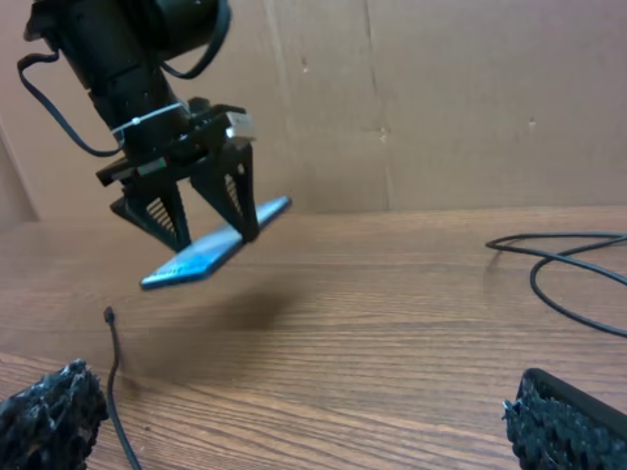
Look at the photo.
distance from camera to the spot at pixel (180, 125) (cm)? 32 centimeters
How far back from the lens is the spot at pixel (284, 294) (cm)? 49 centimeters
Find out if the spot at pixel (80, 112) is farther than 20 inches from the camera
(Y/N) Y
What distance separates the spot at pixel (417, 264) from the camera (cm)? 49 centimeters
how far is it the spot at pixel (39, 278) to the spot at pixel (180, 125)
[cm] 51 centimeters
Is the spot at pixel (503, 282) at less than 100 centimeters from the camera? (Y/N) Y
